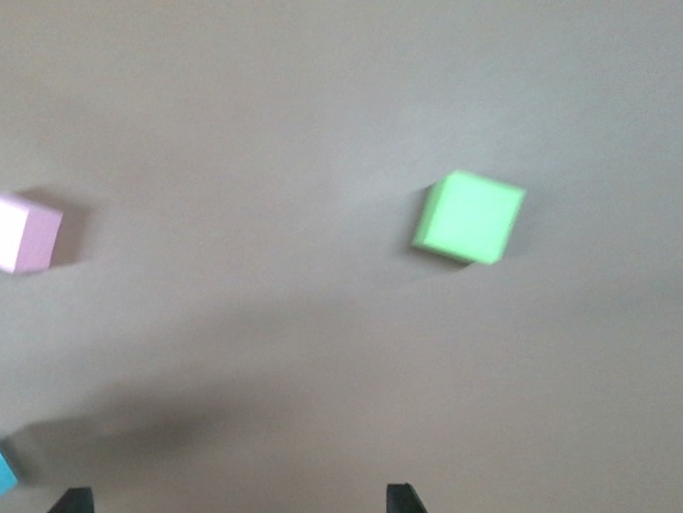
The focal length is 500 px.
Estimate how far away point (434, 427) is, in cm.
49.3
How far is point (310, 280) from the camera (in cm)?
48.6
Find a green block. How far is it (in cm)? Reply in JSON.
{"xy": [470, 211], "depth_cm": 40.7}
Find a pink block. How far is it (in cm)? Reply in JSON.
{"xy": [8, 232], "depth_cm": 44.3}
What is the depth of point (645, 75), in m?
0.429
